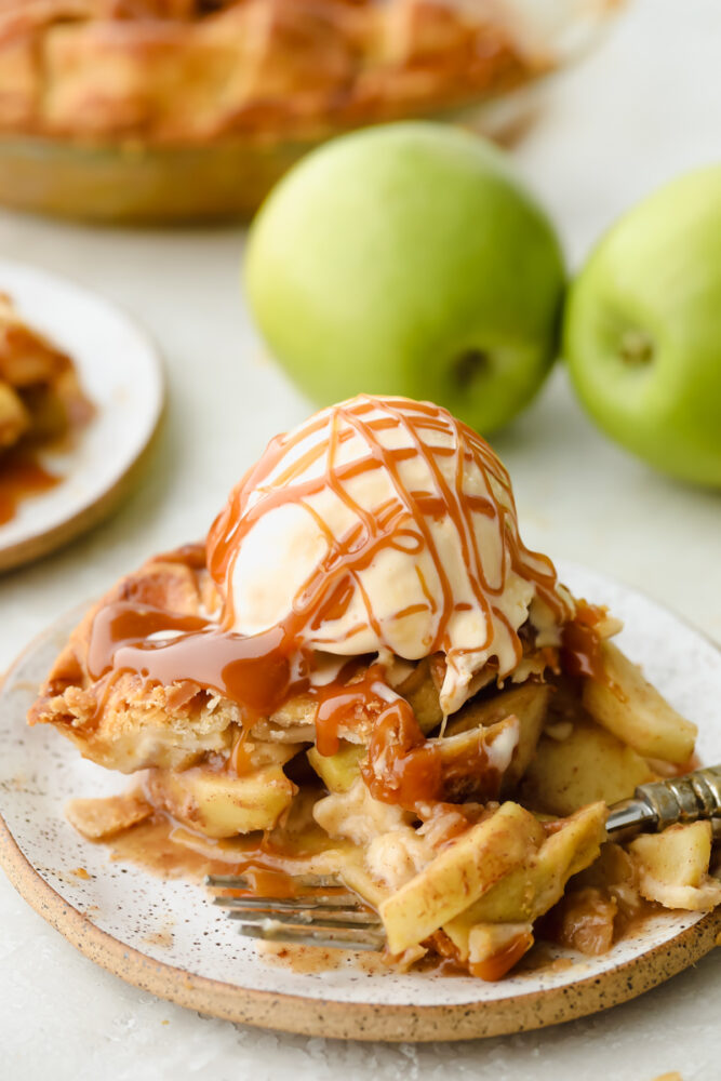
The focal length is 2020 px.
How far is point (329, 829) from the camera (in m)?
0.38
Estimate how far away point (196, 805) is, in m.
0.38
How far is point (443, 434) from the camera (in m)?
0.39
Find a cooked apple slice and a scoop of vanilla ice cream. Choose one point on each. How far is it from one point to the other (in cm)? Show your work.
Cooked apple slice: at (459, 876), depth ≈ 34.9 cm
Scoop of vanilla ice cream: at (384, 542), depth ≈ 37.5 cm
Difference across the image ≈ 5.9 cm
Depth difference = 37.5 − 34.9 = 2.6 cm
Total distance = √(difference across the image² + depth difference²) = √(5.9² + 2.6²) = 6.4 cm
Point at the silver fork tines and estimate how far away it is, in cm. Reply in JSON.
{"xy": [301, 913], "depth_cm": 36.3}
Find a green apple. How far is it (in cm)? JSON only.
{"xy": [409, 274], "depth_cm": 51.2}
